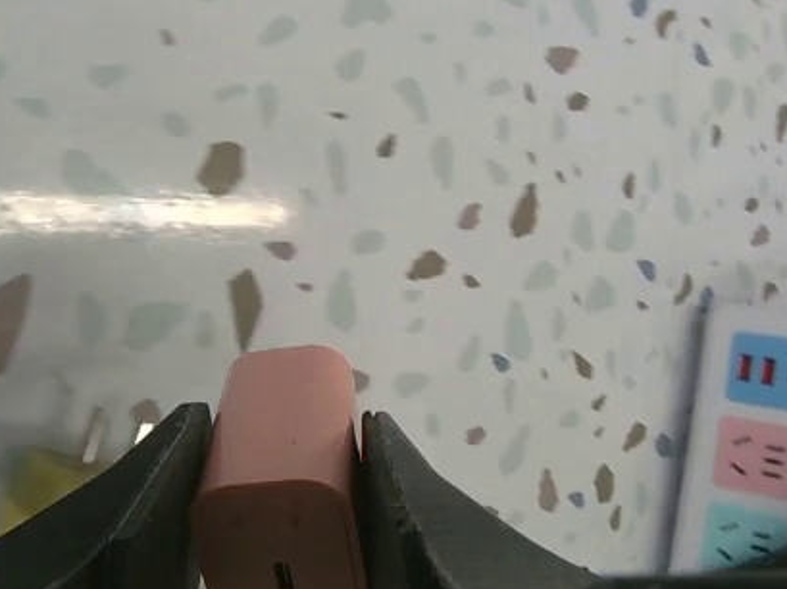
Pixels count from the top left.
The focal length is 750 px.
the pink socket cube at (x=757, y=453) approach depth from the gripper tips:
101 mm
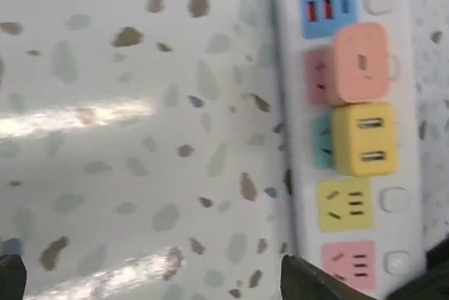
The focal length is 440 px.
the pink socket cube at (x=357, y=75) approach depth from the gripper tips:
124 mm
